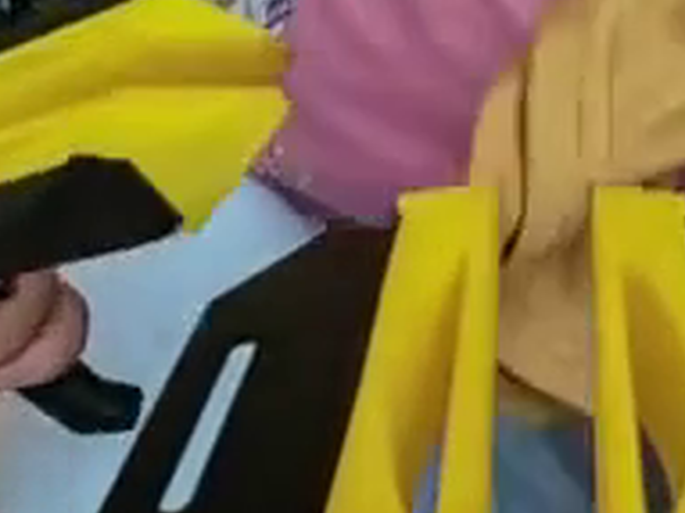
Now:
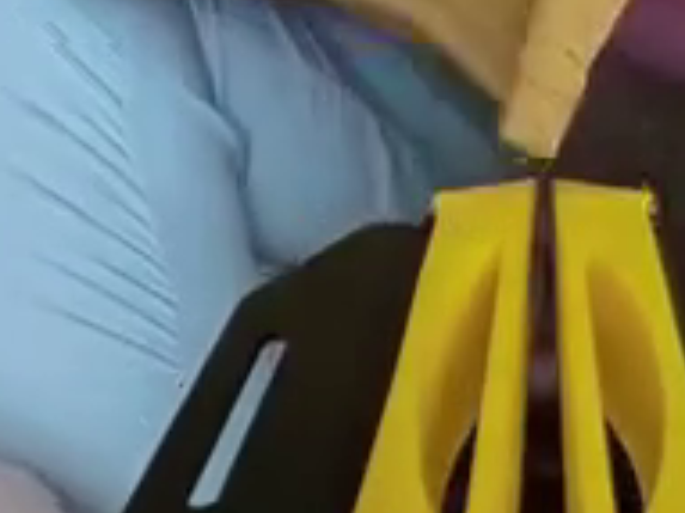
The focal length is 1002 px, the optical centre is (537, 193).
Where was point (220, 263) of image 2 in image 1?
out of view
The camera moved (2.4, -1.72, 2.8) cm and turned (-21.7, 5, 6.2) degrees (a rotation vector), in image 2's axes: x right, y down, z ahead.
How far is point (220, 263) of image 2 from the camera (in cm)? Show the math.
Match in image 1: out of view, so can't triangulate
Depth by eye: about 44.6 cm
